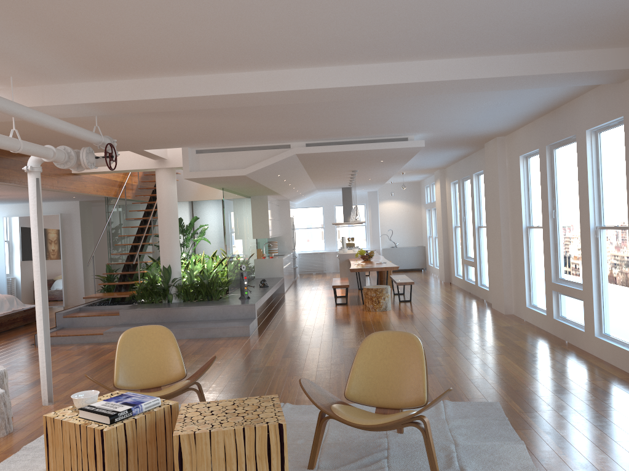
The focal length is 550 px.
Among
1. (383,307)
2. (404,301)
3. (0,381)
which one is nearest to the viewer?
(0,381)

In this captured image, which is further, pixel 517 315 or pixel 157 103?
pixel 517 315

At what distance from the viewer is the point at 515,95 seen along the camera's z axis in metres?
5.50

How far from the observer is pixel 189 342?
7439 millimetres

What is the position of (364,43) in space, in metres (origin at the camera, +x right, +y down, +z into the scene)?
(0.37, -1.40, 3.96)

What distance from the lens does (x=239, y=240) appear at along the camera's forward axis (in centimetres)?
1094

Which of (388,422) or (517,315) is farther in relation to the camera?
(517,315)

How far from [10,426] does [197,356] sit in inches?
98.2

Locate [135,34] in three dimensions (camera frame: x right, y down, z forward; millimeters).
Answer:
(-1166, -1310, 3554)

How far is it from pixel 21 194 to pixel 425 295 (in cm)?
781

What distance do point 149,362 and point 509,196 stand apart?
594 cm

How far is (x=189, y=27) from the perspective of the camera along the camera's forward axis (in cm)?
348

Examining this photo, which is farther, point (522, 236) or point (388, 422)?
point (522, 236)

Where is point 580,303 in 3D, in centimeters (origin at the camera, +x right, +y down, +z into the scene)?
(298, 76, 611)

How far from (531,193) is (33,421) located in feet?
21.4

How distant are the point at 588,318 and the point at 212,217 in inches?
367

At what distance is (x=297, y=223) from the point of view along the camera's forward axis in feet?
58.3

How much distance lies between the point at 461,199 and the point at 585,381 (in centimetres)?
695

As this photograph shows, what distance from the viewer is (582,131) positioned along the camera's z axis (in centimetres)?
567

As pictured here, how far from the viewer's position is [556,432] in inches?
146

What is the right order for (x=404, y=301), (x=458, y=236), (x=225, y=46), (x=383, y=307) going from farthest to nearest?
(x=458, y=236)
(x=404, y=301)
(x=383, y=307)
(x=225, y=46)

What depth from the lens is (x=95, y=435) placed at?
2.77 metres

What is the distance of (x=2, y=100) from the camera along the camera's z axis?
143 inches
